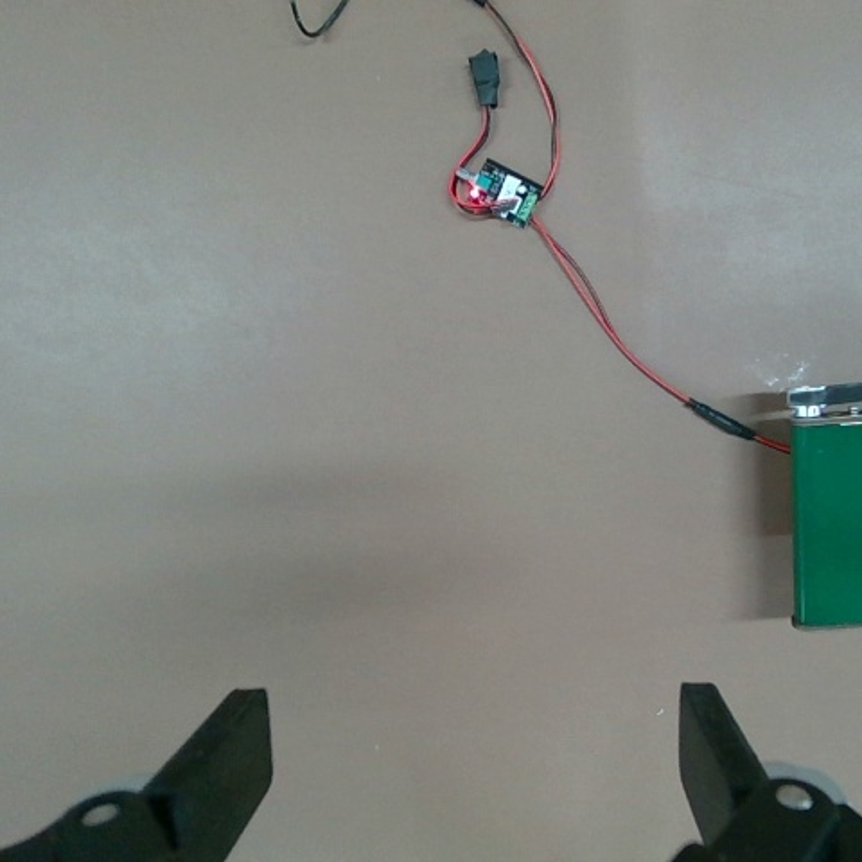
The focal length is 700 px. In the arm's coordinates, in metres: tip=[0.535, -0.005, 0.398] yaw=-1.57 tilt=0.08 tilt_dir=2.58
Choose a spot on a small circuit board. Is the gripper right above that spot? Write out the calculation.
Small circuit board: pixel (510, 193)
Spot straight below the gripper: (533, 435)
Gap right in the picture ≈ -0.013 m
Gap up in the picture ≈ 0.188 m
Picture right, in the arm's axes = (cos(yaw), sin(yaw)) = (cos(-1.57), sin(-1.57)) = (0.001, -1.000)
Picture up, in the arm's axes = (-sin(yaw), cos(yaw)) = (1.000, 0.001)
Move = gap right · picture right + gap up · picture up = -0.013 · (0.001, -1.000) + 0.188 · (1.000, 0.001) = (0.188, 0.013) m
New position = tip + move = (0.535, -0.005) + (0.188, 0.013) = (0.723, 0.008) m
Length of the move = √(0.188² + 0.013²) = 0.188 m
Lined up (within 0.02 m)? 0.188 ≥ 0.02, so no
